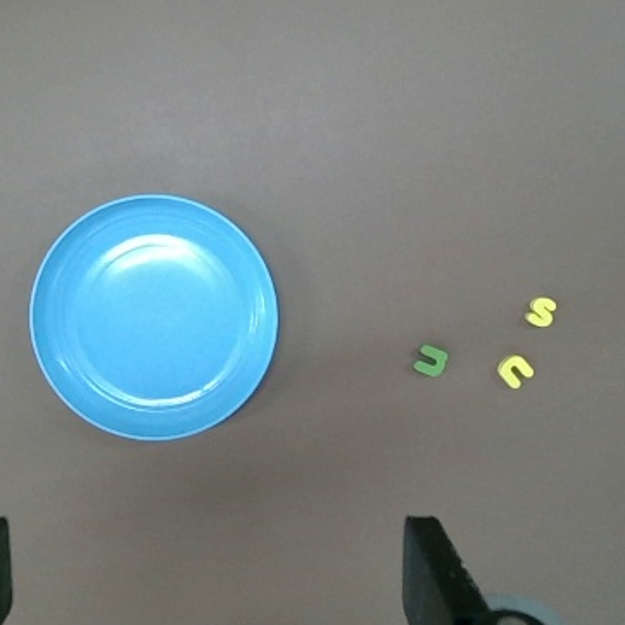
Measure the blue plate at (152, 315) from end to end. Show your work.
Physical size ≈ 19.9 cm
Edges: (30, 318), (278, 318)
Size in the image = 278 − 30 = 248 px
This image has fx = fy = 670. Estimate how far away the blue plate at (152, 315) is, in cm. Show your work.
Depth = focal length × physical size / size in the image = 670 × 19.9 / 248 = 53.8 cm
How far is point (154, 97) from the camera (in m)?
0.549
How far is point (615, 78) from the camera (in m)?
0.551
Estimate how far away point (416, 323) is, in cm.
56.2
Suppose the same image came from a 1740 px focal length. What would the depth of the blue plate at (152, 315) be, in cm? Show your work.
Depth = focal length × physical size / size in the image = 1740 × 19.9 / 248 = 139.6 cm
